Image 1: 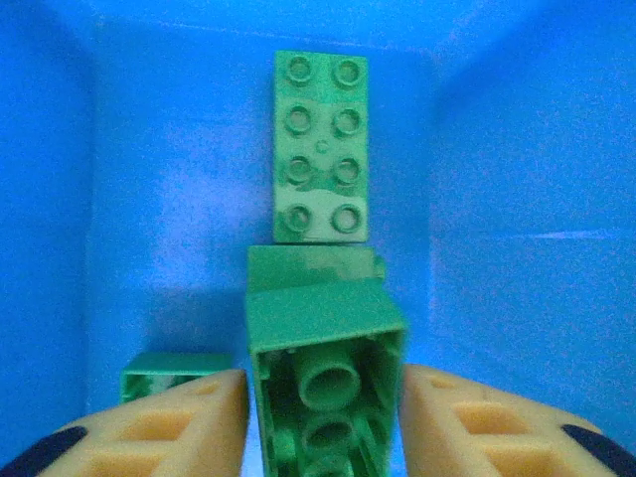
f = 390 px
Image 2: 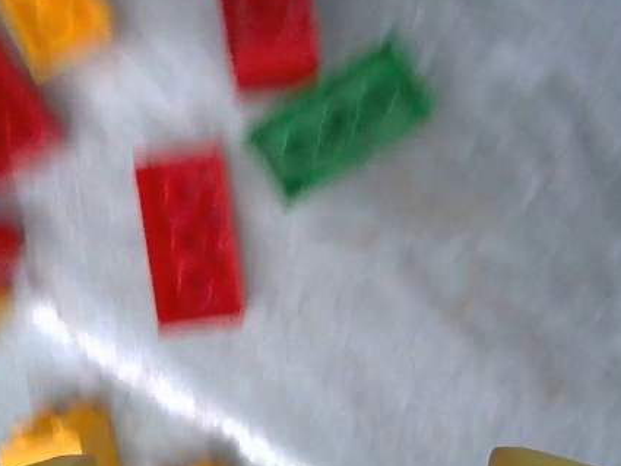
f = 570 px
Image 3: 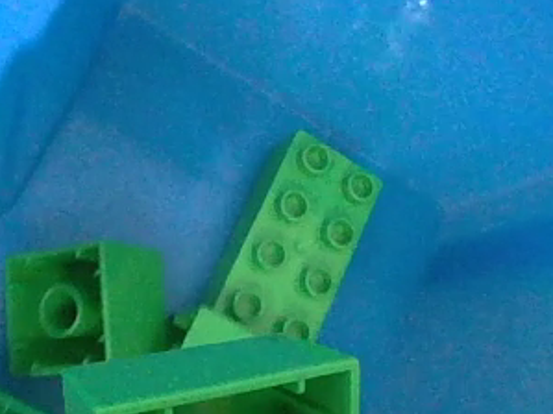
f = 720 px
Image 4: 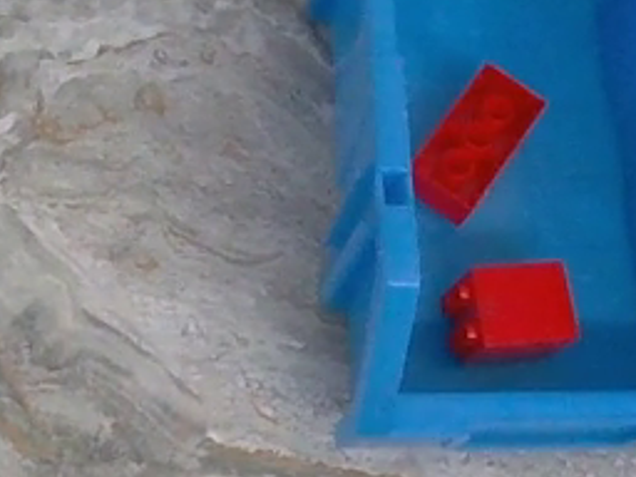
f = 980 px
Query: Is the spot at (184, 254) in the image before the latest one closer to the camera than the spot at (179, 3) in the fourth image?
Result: yes
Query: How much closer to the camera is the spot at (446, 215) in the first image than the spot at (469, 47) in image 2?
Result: 75 millimetres
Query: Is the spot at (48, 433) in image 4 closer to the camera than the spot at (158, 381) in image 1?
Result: no
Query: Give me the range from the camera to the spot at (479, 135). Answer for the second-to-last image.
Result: 206 millimetres
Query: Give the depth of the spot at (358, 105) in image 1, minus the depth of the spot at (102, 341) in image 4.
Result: -250 millimetres
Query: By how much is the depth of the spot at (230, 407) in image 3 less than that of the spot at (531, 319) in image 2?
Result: 139 millimetres
